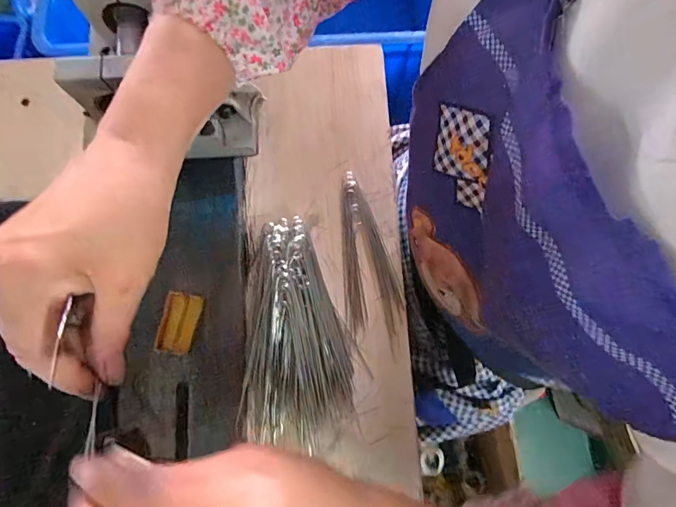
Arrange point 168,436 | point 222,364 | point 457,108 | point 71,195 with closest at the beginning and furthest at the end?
point 71,195 → point 457,108 → point 168,436 → point 222,364

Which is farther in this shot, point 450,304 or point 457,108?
point 450,304

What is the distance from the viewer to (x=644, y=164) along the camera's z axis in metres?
0.15

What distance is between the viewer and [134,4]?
10.96 inches

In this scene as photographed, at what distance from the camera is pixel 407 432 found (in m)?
0.38

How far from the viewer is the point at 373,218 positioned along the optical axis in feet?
1.38

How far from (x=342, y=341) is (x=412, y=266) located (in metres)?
0.11

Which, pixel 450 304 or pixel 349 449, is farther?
pixel 349 449

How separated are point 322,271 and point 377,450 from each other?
0.18 meters

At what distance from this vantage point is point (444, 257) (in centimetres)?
30.1

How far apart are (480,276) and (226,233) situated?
0.26m

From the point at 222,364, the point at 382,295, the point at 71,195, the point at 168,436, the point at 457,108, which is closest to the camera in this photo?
the point at 71,195

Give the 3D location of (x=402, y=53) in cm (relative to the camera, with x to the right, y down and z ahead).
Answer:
(9.1, -28.4, 56.4)

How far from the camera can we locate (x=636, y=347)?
0.17 metres

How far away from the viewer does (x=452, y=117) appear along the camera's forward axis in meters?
0.25

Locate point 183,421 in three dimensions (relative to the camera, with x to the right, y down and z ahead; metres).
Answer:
(-0.129, 0.141, 0.334)

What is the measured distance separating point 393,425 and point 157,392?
217 millimetres

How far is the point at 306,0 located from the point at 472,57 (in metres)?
0.12

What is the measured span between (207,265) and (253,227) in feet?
0.20

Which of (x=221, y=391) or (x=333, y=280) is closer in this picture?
(x=221, y=391)

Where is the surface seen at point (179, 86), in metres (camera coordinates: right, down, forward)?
(-0.084, -0.088, 0.211)

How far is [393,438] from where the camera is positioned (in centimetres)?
38.0

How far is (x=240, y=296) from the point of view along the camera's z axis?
0.40 meters
